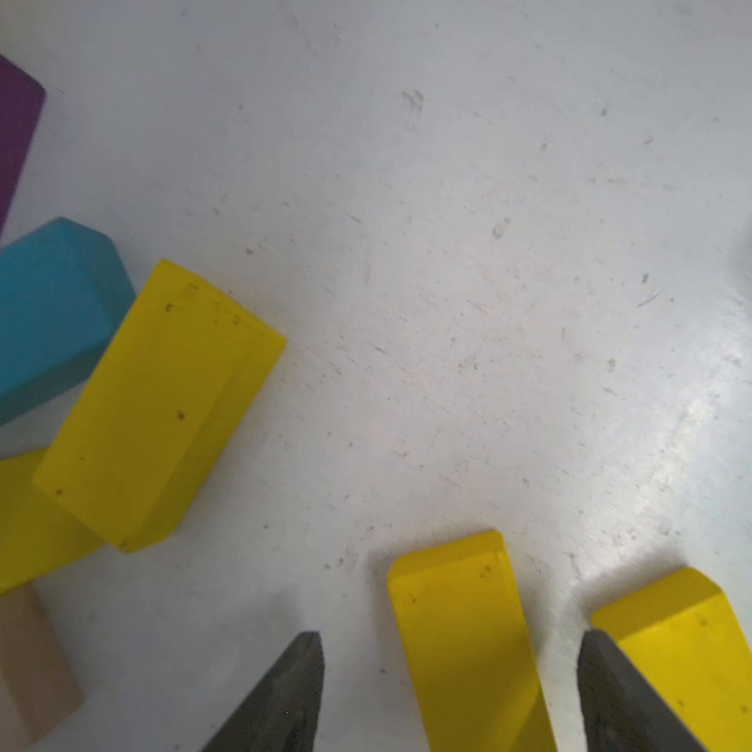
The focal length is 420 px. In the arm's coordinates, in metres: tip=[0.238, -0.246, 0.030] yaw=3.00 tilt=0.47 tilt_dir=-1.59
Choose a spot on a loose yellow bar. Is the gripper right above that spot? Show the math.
Loose yellow bar: pixel (448, 586)
Where the gripper would land: (427, 636)
Error right in the picture ≈ 0.005 m
Error up in the picture ≈ 0.011 m
Picture right, in the arm's axes = (cos(yaw), sin(yaw)) = (cos(3.00), sin(3.00)) = (-0.990, 0.141)
Picture up, in the arm's axes = (-sin(yaw), cos(yaw)) = (-0.141, -0.990)
Move = error right · picture right + error up · picture up = 0.005 · (-0.990, 0.141) + 0.011 · (-0.141, -0.990) = (-0.007, -0.010) m
Target = tip + move = (0.238, -0.246) + (-0.007, -0.010) = (0.231, -0.256) m
Distance to move = √((-0.007)² + (-0.010)²) = 0.012 m
Lined up (within 0.02 m)? 0.012 < 0.02, so yes
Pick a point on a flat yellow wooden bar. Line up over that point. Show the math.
Flat yellow wooden bar: pixel (472, 665)
Where the gripper would land: (427, 636)
Error right in the picture ≈ 0.010 m
Error up in the picture ≈ -0.006 m
Picture right, in the arm's axes = (cos(yaw), sin(yaw)) = (cos(3.00), sin(3.00)) = (-0.990, 0.141)
Picture up, in the arm's axes = (-sin(yaw), cos(yaw)) = (-0.141, -0.990)
Move = error right · picture right + error up · picture up = 0.010 · (-0.990, 0.141) + (-0.006) · (-0.141, -0.990) = (-0.009, 0.007) m
Target = tip + move = (0.238, -0.246) + (-0.009, 0.007) = (0.229, -0.239) m
Distance to move = √((-0.009)² + 0.007²) = 0.011 m
Lined up already (within 0.02 m)? 0.011 < 0.02, so yes
